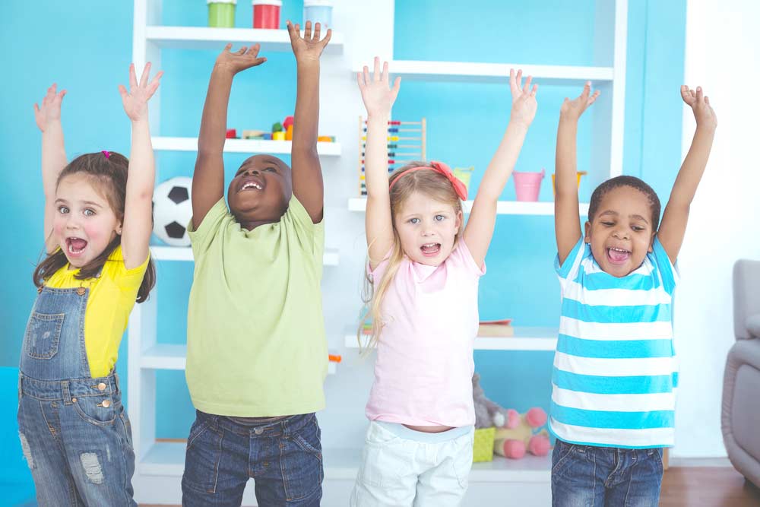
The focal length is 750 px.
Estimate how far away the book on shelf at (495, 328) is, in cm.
259.4
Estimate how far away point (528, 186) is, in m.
2.63
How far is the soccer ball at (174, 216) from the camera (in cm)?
251.2
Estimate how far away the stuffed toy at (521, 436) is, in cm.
272.3
